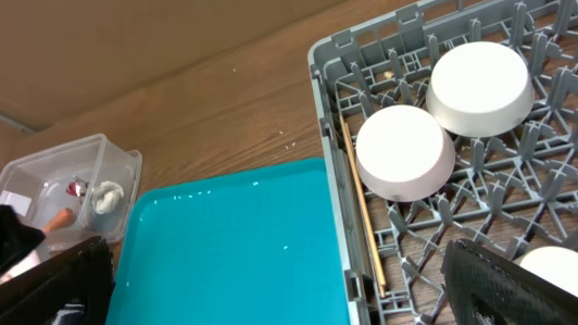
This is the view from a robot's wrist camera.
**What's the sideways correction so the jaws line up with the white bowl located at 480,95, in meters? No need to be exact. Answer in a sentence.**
The lateral shift required before the jaws line up with the white bowl located at 480,95 is 0.22 meters right.

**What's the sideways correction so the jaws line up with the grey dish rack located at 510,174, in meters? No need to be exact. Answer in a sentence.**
The lateral shift required before the jaws line up with the grey dish rack located at 510,174 is 0.26 meters right.

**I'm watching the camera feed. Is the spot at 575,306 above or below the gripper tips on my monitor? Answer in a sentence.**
In the picture, the spot at 575,306 is below the gripper tips.

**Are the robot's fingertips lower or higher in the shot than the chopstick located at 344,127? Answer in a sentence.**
In the shot, the robot's fingertips appear lower than the chopstick located at 344,127.

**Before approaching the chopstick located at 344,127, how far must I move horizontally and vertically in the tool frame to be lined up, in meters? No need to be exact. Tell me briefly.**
Go 0.10 meters right and 0.15 meters down.

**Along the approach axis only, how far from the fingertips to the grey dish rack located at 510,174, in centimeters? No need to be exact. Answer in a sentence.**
Looking down the gripper's axis, the fingertips are behind the grey dish rack located at 510,174 by 27 centimeters.

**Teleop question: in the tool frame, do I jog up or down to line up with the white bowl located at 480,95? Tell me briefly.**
It's down in the gripper's frame.

